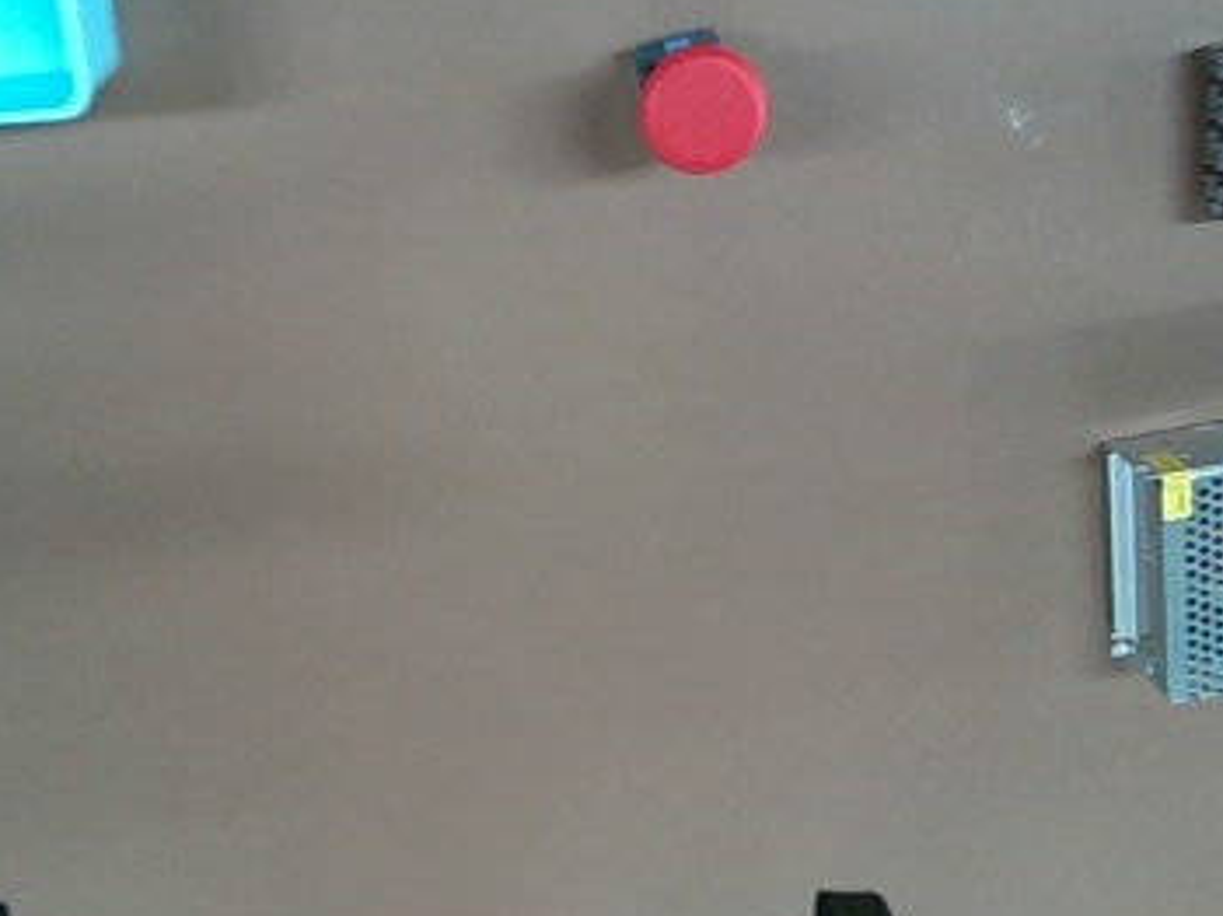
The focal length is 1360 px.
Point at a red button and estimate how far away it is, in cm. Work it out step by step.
Location: (700, 106)
Endpoints: (704, 47), (704, 173)
Size in pixels = 173 - 47 = 126 px
Physical size ≈ 3.8 cm
Distance from the camera = focal length · physical size / size in pixels = 1360 · 3.8 / 126 = 41.0 cm
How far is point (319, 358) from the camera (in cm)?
51.1
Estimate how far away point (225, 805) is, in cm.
57.2
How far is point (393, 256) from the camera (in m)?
0.50
